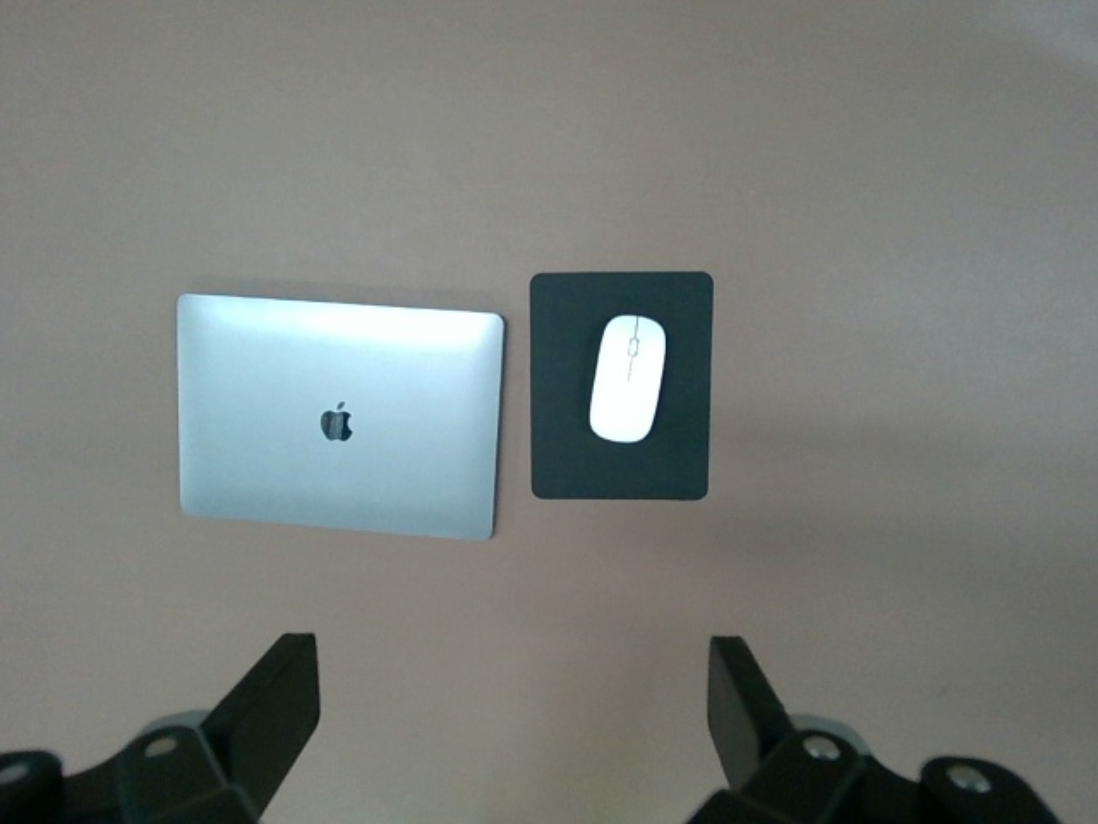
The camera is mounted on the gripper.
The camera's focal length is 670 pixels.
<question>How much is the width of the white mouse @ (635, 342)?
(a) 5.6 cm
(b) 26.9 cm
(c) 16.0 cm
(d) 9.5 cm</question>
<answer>(a)</answer>
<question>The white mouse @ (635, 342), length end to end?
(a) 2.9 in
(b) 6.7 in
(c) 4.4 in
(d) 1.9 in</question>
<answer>(c)</answer>
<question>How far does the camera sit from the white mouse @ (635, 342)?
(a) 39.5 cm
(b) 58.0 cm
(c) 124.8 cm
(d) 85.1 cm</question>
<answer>(b)</answer>
